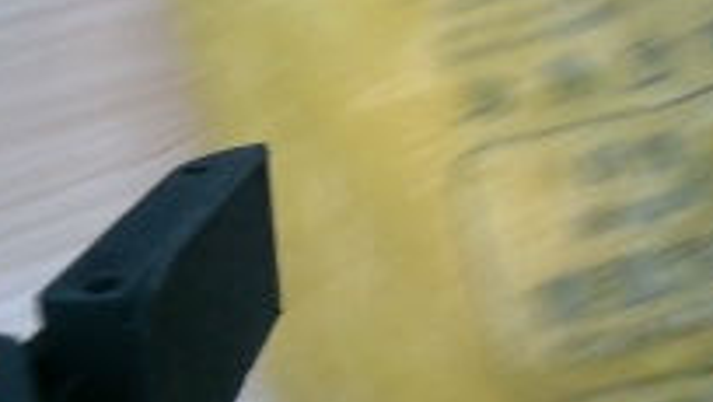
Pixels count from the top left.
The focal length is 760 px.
From pixel 375,145 to the bag at 606,256 it is 0.06 m.
Relative to the camera, the bag at 606,256 sits at a depth of 0.15 m.
The camera's distance to pixel 519,316 comes out to 0.15 m.
Pixel 270,103 is at a depth of 0.19 m.
Given pixel 190,127 and pixel 155,298, the farther one from the lens is pixel 190,127.
Between pixel 599,92 and pixel 519,316, the distance is 0.06 m.
The camera is separated from pixel 599,92 by 0.18 m.
